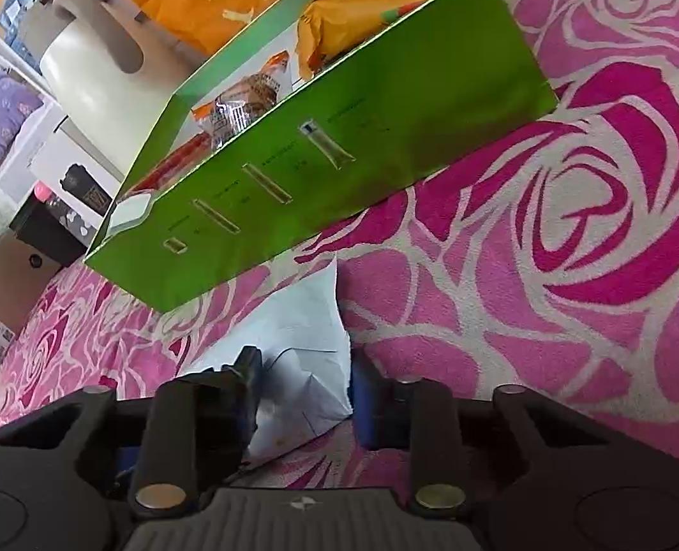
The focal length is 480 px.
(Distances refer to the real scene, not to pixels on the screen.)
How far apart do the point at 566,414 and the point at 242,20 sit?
38.9 centimetres

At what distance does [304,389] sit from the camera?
140 millimetres

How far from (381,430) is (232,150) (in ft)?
0.48

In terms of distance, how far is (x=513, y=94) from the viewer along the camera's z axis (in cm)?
17.0

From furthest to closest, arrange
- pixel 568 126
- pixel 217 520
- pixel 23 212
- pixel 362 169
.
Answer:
pixel 23 212
pixel 362 169
pixel 568 126
pixel 217 520

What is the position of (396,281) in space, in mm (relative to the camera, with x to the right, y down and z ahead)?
(22, 2, 181)

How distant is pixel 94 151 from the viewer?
0.47 metres

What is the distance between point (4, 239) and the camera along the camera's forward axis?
651mm

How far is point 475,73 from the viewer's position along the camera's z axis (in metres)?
0.17

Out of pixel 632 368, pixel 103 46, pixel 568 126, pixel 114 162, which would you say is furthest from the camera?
pixel 114 162

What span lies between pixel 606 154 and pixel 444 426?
118 mm

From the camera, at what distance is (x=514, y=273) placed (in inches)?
5.65

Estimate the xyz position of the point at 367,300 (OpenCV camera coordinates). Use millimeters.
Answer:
(11, 10, 185)

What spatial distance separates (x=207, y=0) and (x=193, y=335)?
28.4cm

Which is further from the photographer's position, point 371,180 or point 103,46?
point 103,46

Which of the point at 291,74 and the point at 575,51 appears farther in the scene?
the point at 291,74

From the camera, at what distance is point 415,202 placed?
0.20 m

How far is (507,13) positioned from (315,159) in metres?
0.10

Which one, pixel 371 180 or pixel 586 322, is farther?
pixel 371 180

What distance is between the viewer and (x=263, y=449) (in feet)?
0.49

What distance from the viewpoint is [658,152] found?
0.415 ft

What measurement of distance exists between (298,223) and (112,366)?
17.6 cm

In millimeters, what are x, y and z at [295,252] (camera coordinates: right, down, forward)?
(-23, -12, 244)
